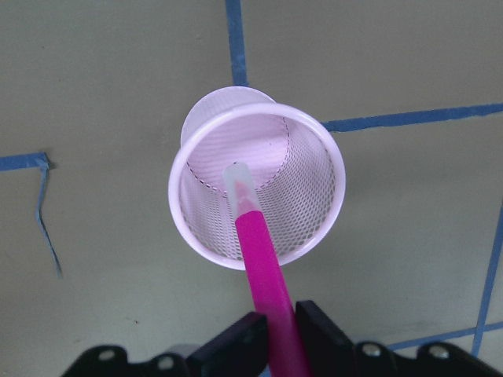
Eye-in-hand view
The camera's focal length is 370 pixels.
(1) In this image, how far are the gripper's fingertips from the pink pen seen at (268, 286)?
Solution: 1.7 centimetres.
